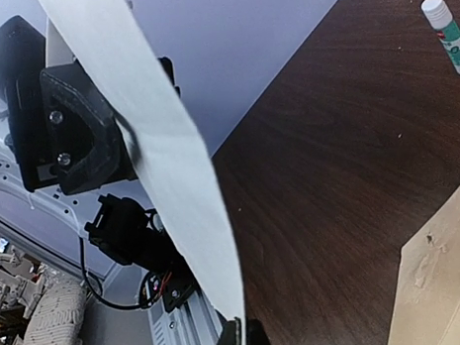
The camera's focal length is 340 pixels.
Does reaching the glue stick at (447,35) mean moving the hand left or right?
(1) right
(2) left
1
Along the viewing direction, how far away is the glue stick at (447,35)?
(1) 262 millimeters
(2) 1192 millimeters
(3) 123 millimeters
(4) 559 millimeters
1
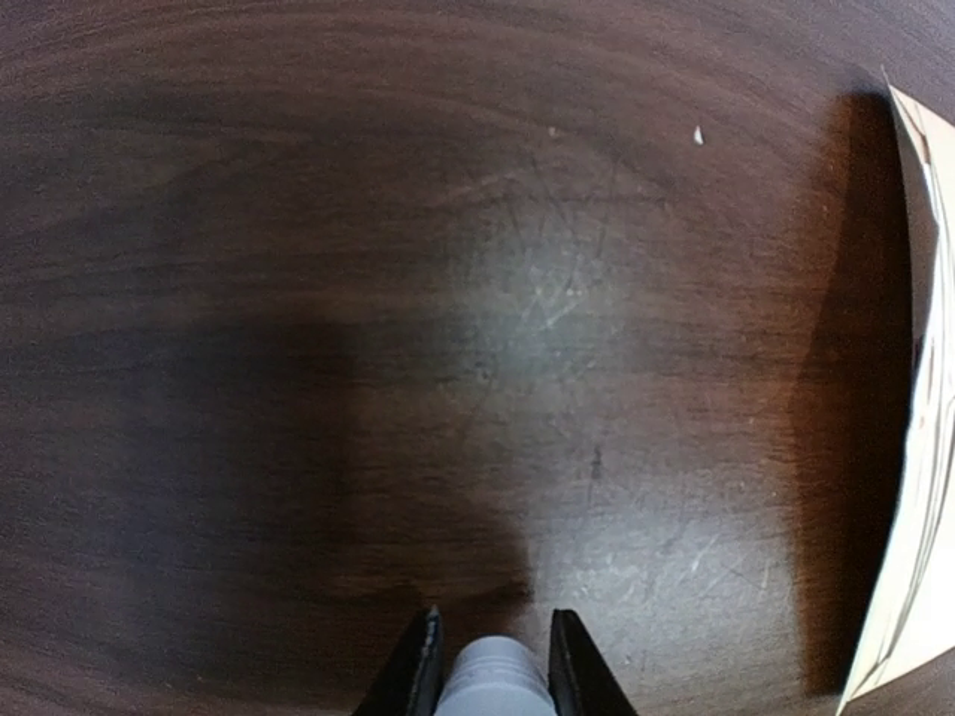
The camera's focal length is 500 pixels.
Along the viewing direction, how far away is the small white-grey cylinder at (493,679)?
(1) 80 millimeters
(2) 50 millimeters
1
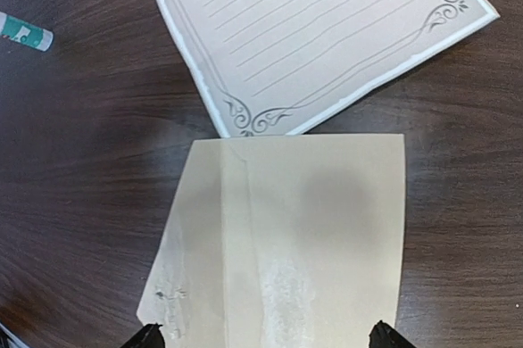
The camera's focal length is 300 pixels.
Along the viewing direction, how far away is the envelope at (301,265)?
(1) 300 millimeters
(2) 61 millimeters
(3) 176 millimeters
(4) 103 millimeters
3
